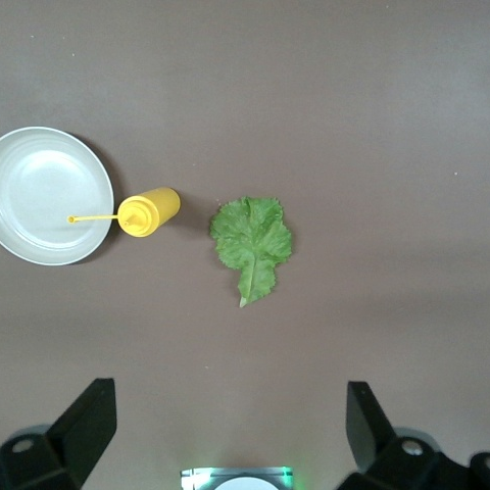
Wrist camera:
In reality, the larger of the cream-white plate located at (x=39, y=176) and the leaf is the cream-white plate.
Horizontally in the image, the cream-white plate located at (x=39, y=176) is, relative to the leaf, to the left.
